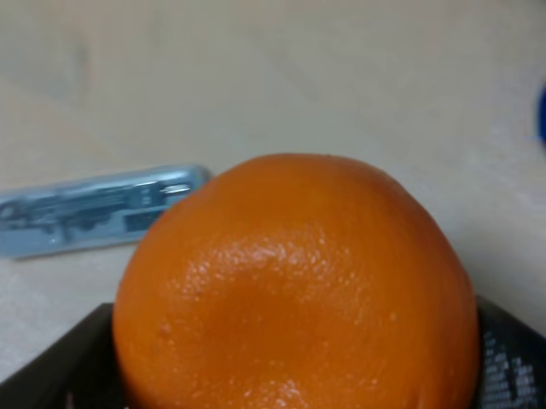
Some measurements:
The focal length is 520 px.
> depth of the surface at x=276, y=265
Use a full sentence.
The depth of the surface at x=276, y=265 is 7.9 centimeters.
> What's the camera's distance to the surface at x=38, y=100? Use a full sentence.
The surface at x=38, y=100 has a depth from the camera of 27.3 centimeters.
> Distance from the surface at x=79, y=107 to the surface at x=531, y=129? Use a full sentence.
The surface at x=531, y=129 and the surface at x=79, y=107 are 22.7 centimeters apart.
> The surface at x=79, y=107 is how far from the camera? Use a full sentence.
Relative to the camera, the surface at x=79, y=107 sits at a depth of 27.2 centimeters.
